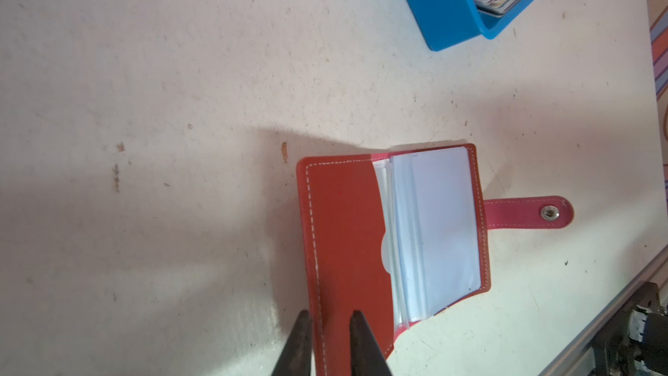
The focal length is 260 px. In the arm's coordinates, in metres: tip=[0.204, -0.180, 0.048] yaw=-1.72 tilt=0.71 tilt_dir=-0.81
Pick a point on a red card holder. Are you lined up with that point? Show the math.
Red card holder: pixel (350, 283)
Going straight down, the gripper lands at: (291, 295)
Gap right in the picture: about 0.020 m
Gap up in the picture: about 0.008 m
Picture right, in the arm's axes = (cos(yaw), sin(yaw)) = (cos(-1.72), sin(-1.72)) = (-0.149, -0.989)
Picture up, in the arm's axes = (-sin(yaw), cos(yaw)) = (0.989, -0.149)
Move = gap right * picture right + gap up * picture up = 0.020 * (-0.149, -0.989) + 0.008 * (0.989, -0.149) = (0.005, -0.021) m
Target = tip + move = (0.204, -0.180) + (0.005, -0.021) = (0.209, -0.201) m
Distance to move = sqrt(0.005^2 + (-0.021)^2) = 0.022 m
Lined up (within 0.02 m)? 0.022 >= 0.02, so no
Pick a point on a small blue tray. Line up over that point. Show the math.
Small blue tray: pixel (451, 21)
Going straight down, the gripper lands at: (291, 295)
Gap right in the picture: about 0.088 m
Gap up in the picture: about 0.145 m
Picture right, in the arm's axes = (cos(yaw), sin(yaw)) = (cos(-1.72), sin(-1.72)) = (-0.149, -0.989)
Picture up, in the arm's axes = (-sin(yaw), cos(yaw)) = (0.989, -0.149)
Move = gap right * picture right + gap up * picture up = 0.088 * (-0.149, -0.989) + 0.145 * (0.989, -0.149) = (0.130, -0.109) m
Target = tip + move = (0.204, -0.180) + (0.130, -0.109) = (0.334, -0.289) m
Distance to move = sqrt(0.130^2 + (-0.109)^2) = 0.170 m
Lined up before the move (within 0.02 m)? 0.170 >= 0.02, so no
